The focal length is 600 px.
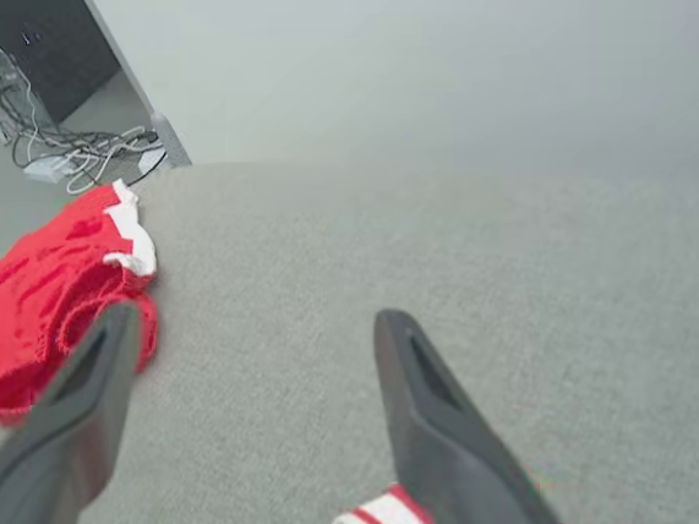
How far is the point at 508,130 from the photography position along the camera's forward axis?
71.9cm

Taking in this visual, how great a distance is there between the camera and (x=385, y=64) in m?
0.744

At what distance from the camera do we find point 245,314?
1.210ft

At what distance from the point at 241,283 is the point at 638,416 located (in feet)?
0.789

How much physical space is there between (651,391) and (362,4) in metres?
0.574

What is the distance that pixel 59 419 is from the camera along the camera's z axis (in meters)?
0.074

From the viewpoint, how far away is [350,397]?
0.295m

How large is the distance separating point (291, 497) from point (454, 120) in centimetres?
57.6

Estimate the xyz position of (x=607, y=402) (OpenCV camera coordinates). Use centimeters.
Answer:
(10.5, 5.8, 25.9)

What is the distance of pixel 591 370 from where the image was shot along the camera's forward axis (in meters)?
0.274

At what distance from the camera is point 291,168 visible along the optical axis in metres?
0.523

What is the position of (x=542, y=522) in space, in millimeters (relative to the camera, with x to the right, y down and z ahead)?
(22, 29, 69)

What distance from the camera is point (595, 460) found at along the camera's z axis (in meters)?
0.240

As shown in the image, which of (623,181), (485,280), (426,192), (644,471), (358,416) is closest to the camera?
(644,471)

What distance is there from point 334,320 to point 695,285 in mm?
175

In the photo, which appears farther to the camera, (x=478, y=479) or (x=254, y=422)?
(x=254, y=422)

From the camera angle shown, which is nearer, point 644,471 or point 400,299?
point 644,471

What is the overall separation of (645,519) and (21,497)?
8.65 inches

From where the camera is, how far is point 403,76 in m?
0.741

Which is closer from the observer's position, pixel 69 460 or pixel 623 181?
pixel 69 460

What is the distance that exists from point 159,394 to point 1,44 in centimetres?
199.6

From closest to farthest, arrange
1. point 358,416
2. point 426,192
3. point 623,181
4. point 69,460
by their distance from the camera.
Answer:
point 69,460
point 358,416
point 623,181
point 426,192

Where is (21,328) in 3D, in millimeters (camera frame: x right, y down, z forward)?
(-234, 47, 396)
